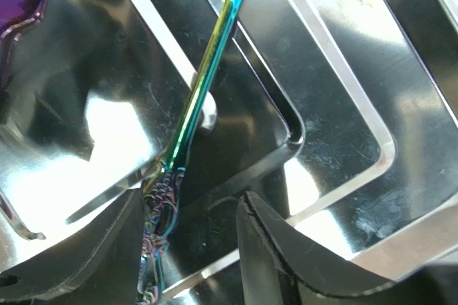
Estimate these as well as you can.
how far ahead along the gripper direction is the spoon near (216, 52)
Approximately 3.8 cm.

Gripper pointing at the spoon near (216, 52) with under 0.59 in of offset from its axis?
No.

